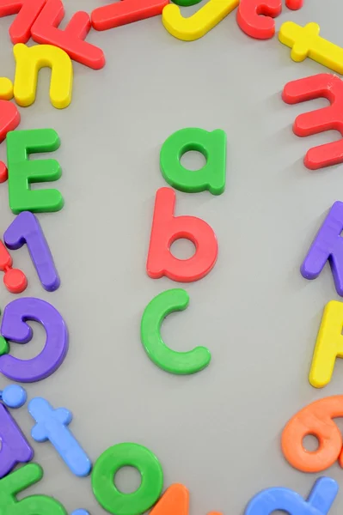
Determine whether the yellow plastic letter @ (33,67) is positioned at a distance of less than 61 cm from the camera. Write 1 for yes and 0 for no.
1
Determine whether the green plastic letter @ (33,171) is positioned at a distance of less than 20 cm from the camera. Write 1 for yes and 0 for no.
0
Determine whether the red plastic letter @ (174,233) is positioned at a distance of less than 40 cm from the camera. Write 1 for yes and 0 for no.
1
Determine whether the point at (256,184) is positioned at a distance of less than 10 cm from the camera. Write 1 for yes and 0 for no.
0
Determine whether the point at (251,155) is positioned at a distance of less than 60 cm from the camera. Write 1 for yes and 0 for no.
1
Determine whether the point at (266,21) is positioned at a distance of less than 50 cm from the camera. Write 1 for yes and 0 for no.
1
